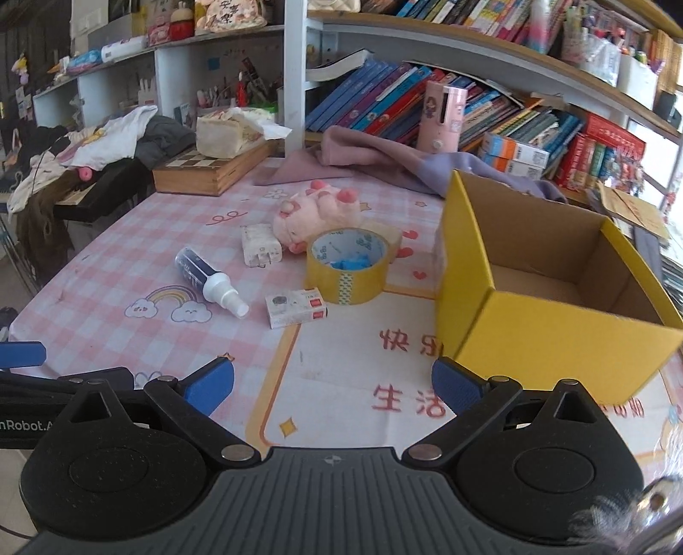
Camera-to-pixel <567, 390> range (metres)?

0.071m.

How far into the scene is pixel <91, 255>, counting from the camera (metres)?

0.376m.

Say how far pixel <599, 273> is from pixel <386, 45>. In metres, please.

0.727m.

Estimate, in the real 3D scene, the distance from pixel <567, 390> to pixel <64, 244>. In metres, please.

0.873m.

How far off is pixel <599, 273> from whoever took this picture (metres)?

0.313m.

